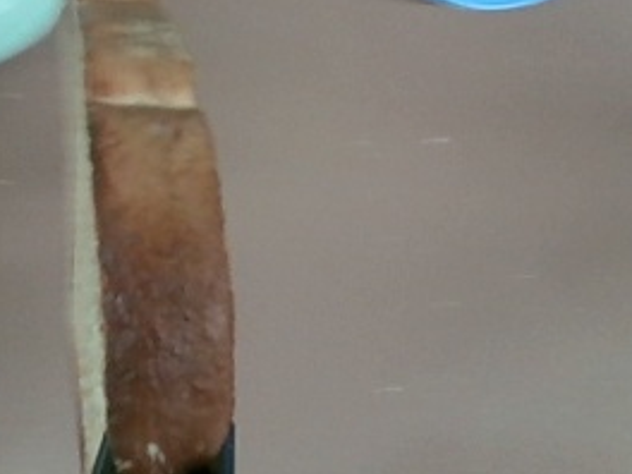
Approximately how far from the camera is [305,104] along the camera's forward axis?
0.556m

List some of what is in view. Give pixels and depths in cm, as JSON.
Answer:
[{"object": "slice", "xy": [147, 245], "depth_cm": 12.8}]

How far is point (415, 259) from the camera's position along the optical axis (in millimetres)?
640

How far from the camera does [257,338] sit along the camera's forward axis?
2.051 ft

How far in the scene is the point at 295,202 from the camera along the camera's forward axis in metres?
0.586

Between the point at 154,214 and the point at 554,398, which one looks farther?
the point at 554,398

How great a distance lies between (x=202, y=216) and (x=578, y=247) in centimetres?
58.9

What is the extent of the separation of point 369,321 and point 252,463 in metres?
0.132

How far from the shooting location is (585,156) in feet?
2.128

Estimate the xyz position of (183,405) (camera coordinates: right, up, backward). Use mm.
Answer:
(-19, -23, -131)

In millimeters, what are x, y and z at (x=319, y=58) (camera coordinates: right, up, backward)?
(2, 106, -545)

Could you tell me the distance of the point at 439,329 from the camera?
0.676 meters

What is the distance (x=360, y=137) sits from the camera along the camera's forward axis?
0.581 metres

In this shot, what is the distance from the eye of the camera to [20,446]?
1.969ft

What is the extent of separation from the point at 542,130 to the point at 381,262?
0.450 ft

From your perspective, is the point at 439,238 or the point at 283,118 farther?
the point at 439,238

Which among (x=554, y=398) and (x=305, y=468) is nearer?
(x=305, y=468)

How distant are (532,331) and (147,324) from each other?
61.0 cm
